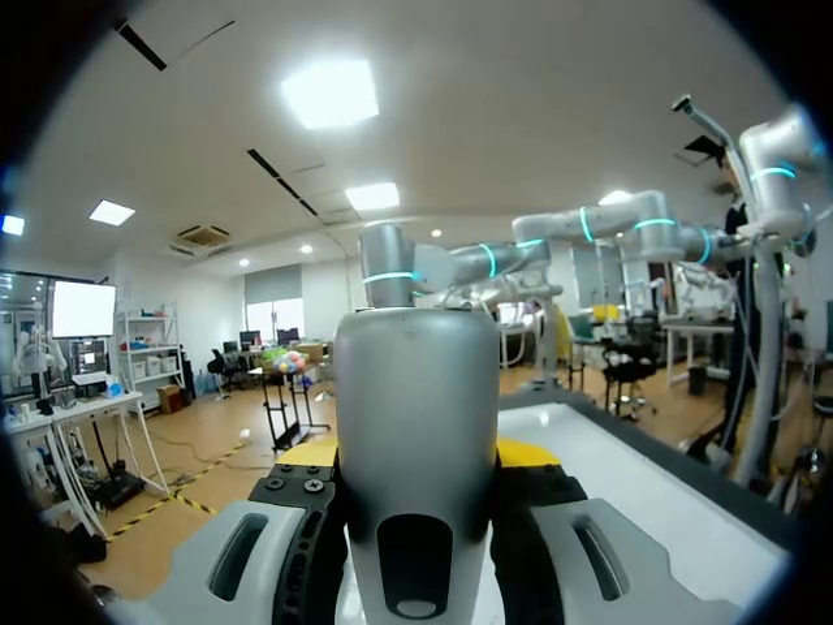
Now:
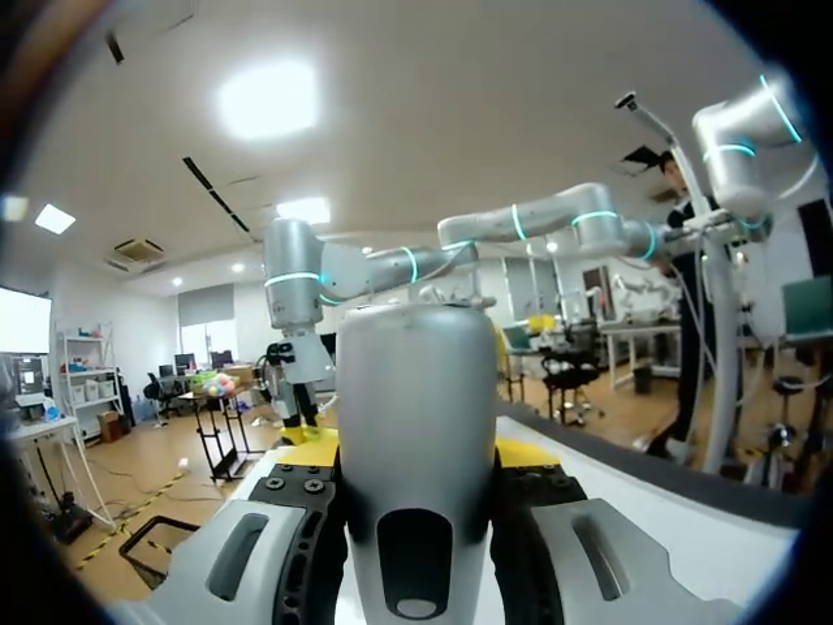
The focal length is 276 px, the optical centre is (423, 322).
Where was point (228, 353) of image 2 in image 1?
[294, 330]
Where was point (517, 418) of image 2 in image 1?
[575, 407]
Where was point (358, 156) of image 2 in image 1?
[425, 144]
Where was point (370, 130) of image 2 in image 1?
[435, 119]
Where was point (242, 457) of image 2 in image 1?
[305, 430]
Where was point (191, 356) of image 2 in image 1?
[257, 333]
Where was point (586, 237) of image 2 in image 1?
[646, 243]
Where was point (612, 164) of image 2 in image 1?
[674, 153]
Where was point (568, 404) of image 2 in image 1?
[624, 397]
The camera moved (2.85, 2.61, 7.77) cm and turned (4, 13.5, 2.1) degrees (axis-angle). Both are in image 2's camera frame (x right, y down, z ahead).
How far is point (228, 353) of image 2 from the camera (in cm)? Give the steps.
Match in image 1: (294, 330)
Lens distortion: too large to triangulate
Estimated depth ≈ 406.1 cm
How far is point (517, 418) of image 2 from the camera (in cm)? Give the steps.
Match in image 1: (575, 407)
Lens distortion: too large to triangulate
Estimated depth ≈ 62.5 cm
